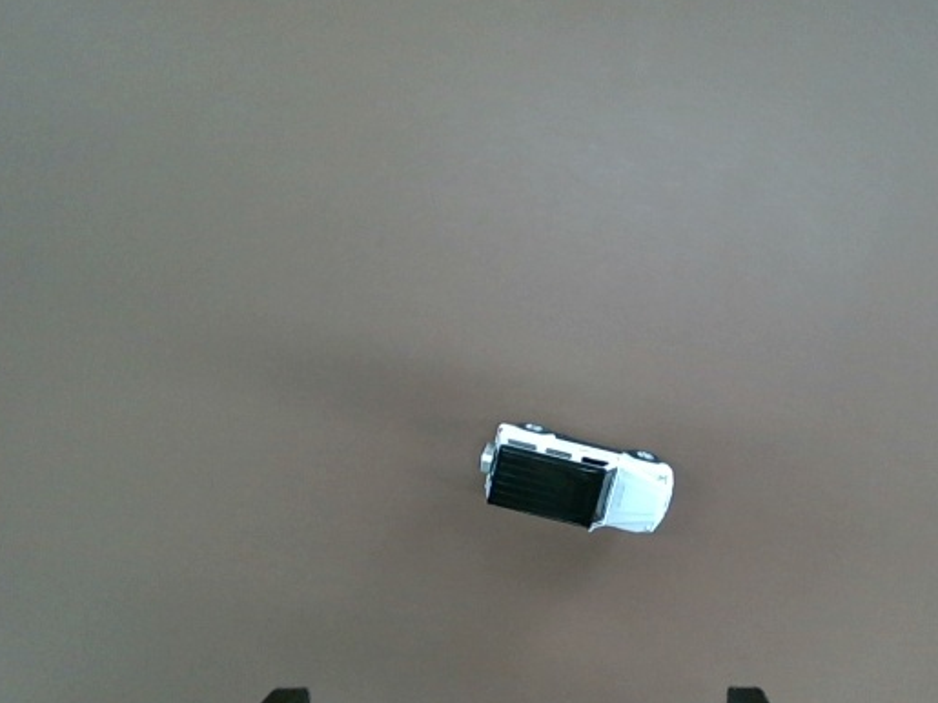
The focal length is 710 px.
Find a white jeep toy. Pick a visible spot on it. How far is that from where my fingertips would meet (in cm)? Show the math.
Where the fingertips would meet: pixel (520, 702), depth ≈ 16.4 cm
White jeep toy: pixel (549, 474), depth ≈ 45.6 cm
Ahead = object depth − fingertip depth = 45.6 − 16.4 = 29.2 cm
Right of the fingertips ≈ 0.0 cm
Down from the fingertips ≈ -3.7 cm
Straight-line distance = √(ahead² + right² + down²) = √(29.2² + 0.0² + (-3.7)²) = 29.4 cm
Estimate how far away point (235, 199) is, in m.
0.472
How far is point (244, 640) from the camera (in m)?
0.544
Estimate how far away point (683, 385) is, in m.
0.491
